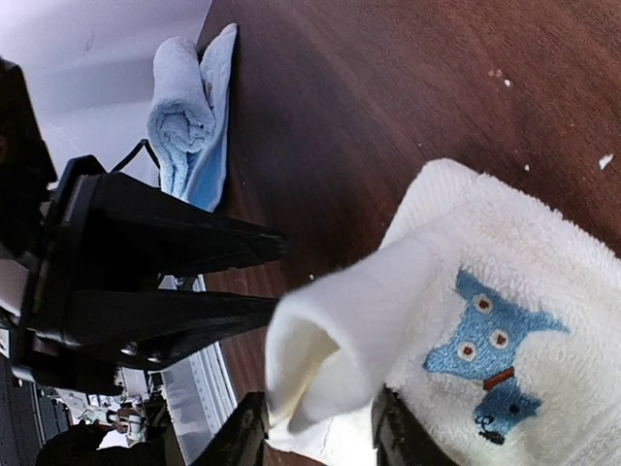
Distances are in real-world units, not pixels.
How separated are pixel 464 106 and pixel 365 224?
5.7 cm

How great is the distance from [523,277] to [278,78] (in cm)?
16.4

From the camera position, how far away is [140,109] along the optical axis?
0.460 metres

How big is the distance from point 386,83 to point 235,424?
119 mm

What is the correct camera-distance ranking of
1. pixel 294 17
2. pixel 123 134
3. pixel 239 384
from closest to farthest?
pixel 294 17
pixel 239 384
pixel 123 134

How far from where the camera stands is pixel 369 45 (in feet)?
0.380

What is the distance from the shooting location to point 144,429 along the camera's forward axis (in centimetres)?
80.7

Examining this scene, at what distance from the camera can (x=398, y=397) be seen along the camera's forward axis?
8.3 centimetres

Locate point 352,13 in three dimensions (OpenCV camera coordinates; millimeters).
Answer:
(16, -95, 122)

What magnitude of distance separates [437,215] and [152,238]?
10.4 cm

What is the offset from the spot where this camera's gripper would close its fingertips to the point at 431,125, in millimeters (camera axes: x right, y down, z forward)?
(35, -88, 5)

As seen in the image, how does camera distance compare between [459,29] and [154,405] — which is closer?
[459,29]

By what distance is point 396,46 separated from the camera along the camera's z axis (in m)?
0.105

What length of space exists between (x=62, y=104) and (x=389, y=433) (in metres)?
0.567

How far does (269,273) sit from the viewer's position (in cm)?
18.9

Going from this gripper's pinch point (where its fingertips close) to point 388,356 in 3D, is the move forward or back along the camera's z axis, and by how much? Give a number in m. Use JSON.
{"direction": "back", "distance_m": 0.024}

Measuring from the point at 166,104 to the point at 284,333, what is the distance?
0.685ft

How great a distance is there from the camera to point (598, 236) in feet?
0.188

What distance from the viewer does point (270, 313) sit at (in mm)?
113

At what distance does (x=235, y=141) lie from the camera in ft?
0.741

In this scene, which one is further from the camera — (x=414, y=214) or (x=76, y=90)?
(x=76, y=90)

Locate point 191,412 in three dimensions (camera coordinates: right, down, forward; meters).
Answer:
(-0.183, 0.268, 0.413)

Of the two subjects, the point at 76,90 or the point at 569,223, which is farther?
the point at 76,90

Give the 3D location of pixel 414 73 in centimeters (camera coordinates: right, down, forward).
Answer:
(3.4, -5.4, 10.0)

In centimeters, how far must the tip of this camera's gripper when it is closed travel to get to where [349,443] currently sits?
3.2

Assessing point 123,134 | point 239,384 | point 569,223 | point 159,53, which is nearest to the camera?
point 569,223

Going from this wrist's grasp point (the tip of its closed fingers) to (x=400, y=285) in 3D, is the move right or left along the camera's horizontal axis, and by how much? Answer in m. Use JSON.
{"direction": "right", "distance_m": 0.017}
